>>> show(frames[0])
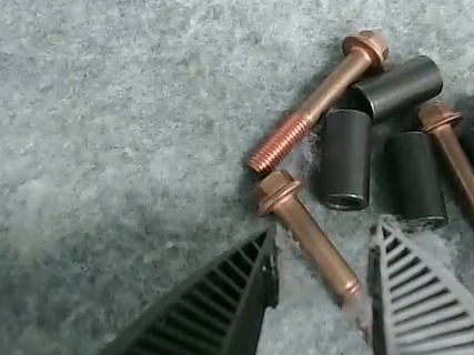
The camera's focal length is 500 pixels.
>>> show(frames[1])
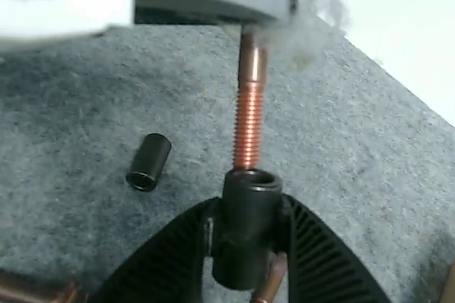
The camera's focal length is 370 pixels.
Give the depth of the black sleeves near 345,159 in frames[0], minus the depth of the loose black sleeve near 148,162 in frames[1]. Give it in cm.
-4.1cm

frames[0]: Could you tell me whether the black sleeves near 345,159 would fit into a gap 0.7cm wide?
No

